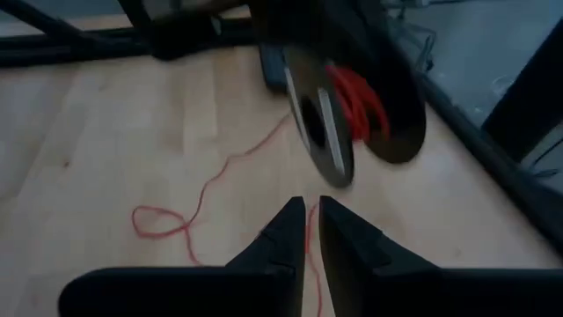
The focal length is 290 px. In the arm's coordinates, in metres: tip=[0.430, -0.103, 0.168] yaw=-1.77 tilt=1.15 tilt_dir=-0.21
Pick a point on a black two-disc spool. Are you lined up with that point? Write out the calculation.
Black two-disc spool: at (327, 132)
Where the gripper would land if lowered vertically: below the image
Gap right in the image ~ 0.007 m
Gap up in the image ~ 0.029 m
Image right, in the arm's axes = (cos(yaw), sin(yaw)) = (cos(-1.77), sin(-1.77)) = (-0.198, -0.980)
Image up, in the arm's axes = (-sin(yaw), cos(yaw)) = (0.980, -0.198)
Move = gap right * image right + gap up * image up = 0.007 * (-0.198, -0.980) + 0.029 * (0.980, -0.198) = (0.027, -0.013) m
Goal = tip + move = (0.430, -0.103) + (0.027, -0.013) = (0.457, -0.116) m
Length of the move = sqrt(0.027**2 + (-0.013)**2) = 0.030 m
Lined up (within 0.02 m)? 0.030 >= 0.02, so no
